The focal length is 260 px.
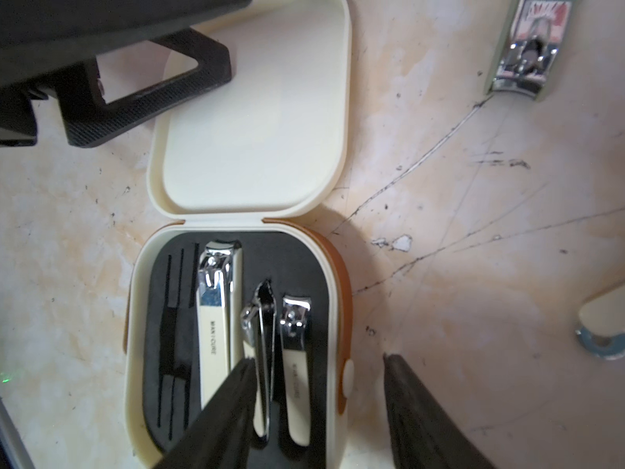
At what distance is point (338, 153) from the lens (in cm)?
11.1

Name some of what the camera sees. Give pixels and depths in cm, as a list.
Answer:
- slim pointed clipper [263,346]: 10.5 cm
- large clipper [215,324]: 11.0 cm
- small clipper [297,365]: 10.0 cm
- open cream case [138,308]: 12.9 cm

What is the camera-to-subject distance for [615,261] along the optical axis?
8.3 cm

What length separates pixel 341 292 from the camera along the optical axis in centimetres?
9.9

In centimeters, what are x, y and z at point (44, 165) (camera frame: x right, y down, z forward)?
(-20.7, -4.9, 20.2)

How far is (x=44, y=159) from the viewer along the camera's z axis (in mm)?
203

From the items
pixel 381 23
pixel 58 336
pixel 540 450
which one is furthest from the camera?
pixel 58 336

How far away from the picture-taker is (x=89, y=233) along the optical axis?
0.176m

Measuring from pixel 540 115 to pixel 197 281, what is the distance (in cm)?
14.9

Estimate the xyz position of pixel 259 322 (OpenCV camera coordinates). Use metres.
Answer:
(-0.021, 0.033, 0.106)

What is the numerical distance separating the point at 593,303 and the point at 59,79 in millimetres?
218

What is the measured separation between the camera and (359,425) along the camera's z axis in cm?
10.6

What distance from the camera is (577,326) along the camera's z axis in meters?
0.085

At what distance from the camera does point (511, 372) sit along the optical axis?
9.0 cm

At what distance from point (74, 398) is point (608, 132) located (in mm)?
293

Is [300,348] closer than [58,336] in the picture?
Yes

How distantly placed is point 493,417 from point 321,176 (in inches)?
4.13

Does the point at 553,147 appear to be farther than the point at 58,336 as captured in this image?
No
